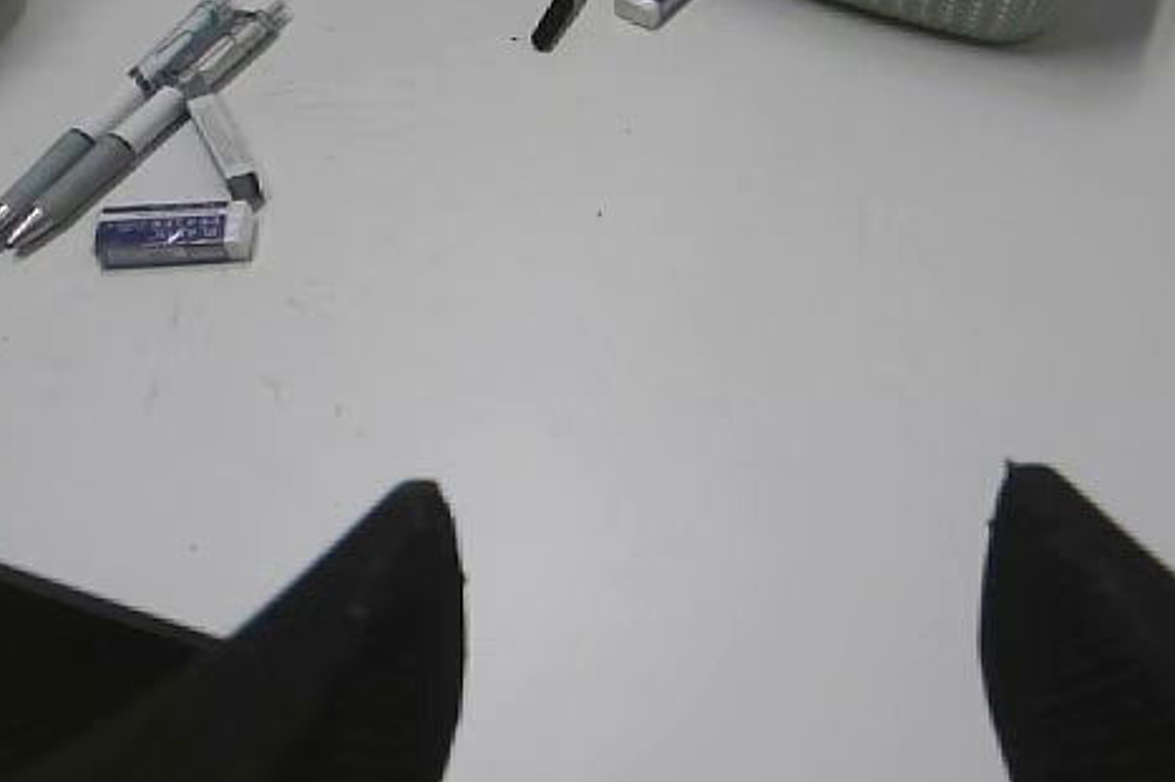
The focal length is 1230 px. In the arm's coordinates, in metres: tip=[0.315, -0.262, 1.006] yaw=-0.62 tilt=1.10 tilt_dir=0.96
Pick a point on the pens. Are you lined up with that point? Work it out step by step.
Pens: at (114, 142)
Where the gripper would land if lowered vertically: below the picture
Gap right in the picture ≈ -0.217 m
Gap up in the picture ≈ 0.274 m
Picture right, in the arm's axes = (cos(yaw), sin(yaw)) = (cos(-0.62), sin(-0.62)) = (0.814, -0.581)
Picture up, in the arm's axes = (-sin(yaw), cos(yaw)) = (0.581, 0.814)
Move = gap right · picture right + gap up · picture up = -0.217 · (0.814, -0.581) + 0.274 · (0.581, 0.814) = (-0.017, 0.349) m
Target = tip + move = (0.315, -0.262) + (-0.017, 0.349) = (0.298, 0.087) m
Length of the move = √((-0.017)² + 0.349²) = 0.349 m
Lined up (within 0.02 m)? 0.349 ≥ 0.02, so no
